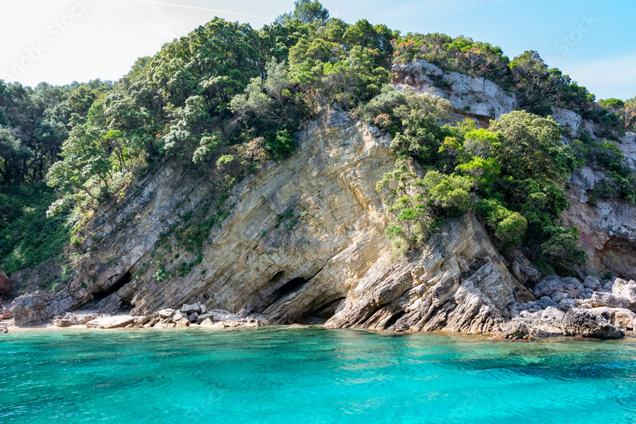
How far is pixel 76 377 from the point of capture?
11644 mm

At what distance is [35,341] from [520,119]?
1133 inches

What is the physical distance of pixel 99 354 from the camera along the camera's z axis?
14864mm

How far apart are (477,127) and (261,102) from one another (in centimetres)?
1856

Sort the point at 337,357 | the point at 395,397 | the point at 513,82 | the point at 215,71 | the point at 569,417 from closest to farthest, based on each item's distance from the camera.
the point at 569,417, the point at 395,397, the point at 337,357, the point at 215,71, the point at 513,82

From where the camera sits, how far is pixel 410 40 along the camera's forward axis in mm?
36092

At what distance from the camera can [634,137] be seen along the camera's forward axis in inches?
1381

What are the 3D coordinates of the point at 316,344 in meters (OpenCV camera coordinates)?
(-0.04, 5.49, 16.21)

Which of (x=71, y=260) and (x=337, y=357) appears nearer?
(x=337, y=357)

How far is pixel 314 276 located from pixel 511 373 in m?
15.2

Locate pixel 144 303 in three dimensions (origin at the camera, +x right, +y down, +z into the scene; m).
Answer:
(-11.27, 5.96, 26.31)

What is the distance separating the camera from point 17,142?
3623cm

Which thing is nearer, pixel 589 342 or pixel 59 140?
pixel 589 342

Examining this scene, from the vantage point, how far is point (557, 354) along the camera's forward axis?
42.5 ft

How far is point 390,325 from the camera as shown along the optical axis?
20.8m

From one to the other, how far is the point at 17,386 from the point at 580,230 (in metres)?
34.8

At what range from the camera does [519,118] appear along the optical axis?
2399cm

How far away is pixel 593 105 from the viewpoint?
37.4 meters

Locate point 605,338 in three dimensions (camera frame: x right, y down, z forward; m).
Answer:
(12.05, 5.32, 15.61)

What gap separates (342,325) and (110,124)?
22.9m

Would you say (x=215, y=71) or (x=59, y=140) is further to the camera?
(x=59, y=140)

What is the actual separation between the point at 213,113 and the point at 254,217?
11.1 m

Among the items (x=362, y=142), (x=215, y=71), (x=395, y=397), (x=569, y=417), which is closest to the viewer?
(x=569, y=417)
